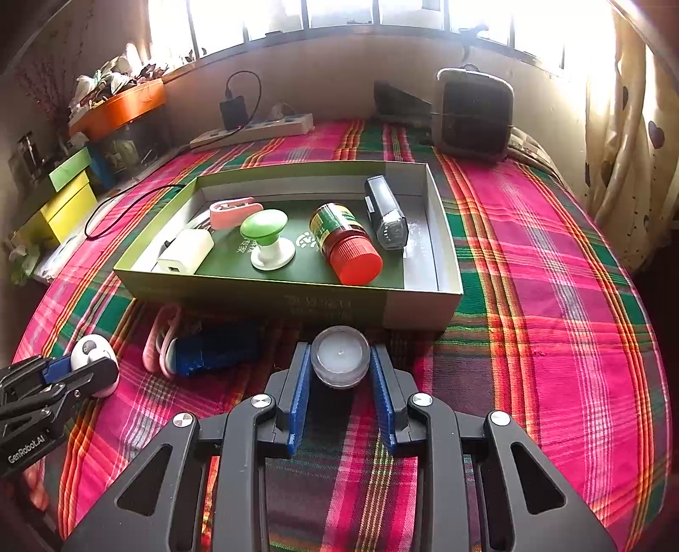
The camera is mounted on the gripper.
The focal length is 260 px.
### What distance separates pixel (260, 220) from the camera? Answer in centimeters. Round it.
The camera sees pixel (260, 220) at a depth of 17 cm.

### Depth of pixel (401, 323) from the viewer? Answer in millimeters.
From the lens, pixel (401, 323) is about 139 mm away.

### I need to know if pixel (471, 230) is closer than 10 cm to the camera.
No.

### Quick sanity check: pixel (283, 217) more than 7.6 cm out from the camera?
Yes.

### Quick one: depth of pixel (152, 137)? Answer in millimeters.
From the viewpoint of this photo, pixel (152, 137) is 451 mm away.

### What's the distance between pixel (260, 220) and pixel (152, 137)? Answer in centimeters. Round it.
The real-world distance between pixel (260, 220) and pixel (152, 137) is approximately 59 cm.

